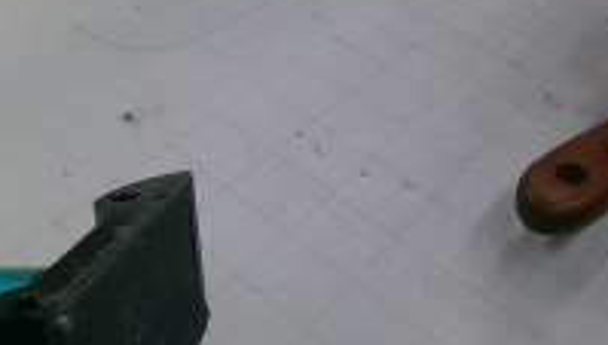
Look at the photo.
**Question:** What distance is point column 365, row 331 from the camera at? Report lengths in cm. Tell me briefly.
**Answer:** The distance from the camera to point column 365, row 331 is 16.9 centimetres.

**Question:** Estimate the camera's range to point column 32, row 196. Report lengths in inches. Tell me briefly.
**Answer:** Looking through the camera, point column 32, row 196 is about 7.6 inches away.

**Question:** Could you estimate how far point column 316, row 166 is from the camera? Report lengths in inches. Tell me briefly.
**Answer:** Point column 316, row 166 is at a depth of 8.1 inches.

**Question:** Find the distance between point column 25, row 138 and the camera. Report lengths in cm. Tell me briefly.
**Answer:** The depth of point column 25, row 138 is 20.7 centimetres.

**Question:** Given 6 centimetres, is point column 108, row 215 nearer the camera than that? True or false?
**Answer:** False

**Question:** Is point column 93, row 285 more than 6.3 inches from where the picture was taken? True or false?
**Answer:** False

